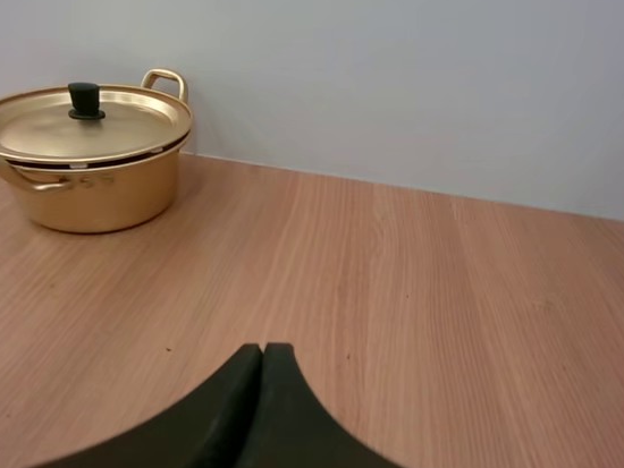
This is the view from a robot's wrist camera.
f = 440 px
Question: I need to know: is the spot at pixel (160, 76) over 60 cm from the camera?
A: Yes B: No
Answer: B

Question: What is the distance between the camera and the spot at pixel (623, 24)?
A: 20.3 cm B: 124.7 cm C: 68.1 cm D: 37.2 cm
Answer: D

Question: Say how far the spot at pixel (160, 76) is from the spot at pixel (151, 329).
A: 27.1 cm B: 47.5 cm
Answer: A

